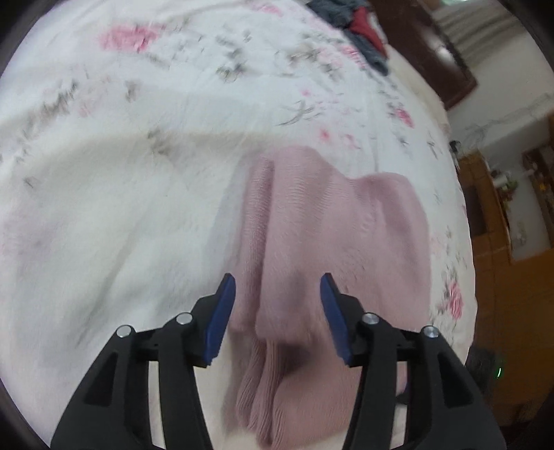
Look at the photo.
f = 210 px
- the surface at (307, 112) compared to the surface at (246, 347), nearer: The surface at (246, 347)
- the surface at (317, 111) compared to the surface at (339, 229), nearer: The surface at (339, 229)
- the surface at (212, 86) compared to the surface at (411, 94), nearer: The surface at (212, 86)
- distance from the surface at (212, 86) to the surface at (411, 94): 99.7 cm
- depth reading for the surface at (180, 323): 7.1 cm
